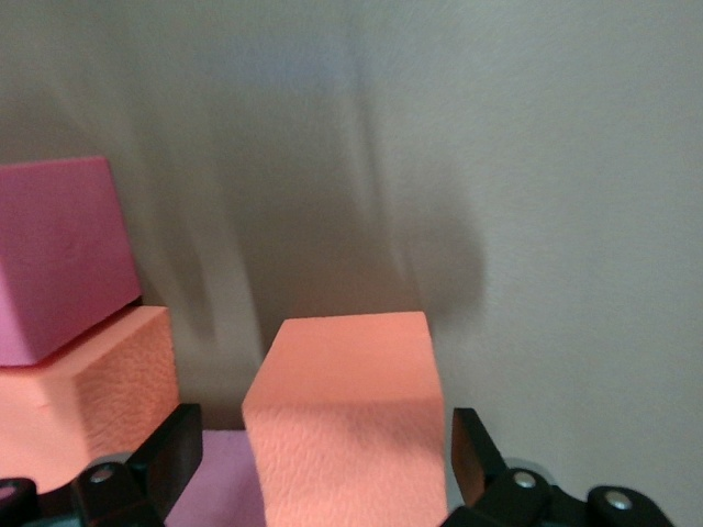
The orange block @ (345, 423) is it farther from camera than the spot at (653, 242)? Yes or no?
No.
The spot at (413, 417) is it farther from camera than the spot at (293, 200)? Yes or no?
No.
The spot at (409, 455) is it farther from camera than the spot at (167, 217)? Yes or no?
No.
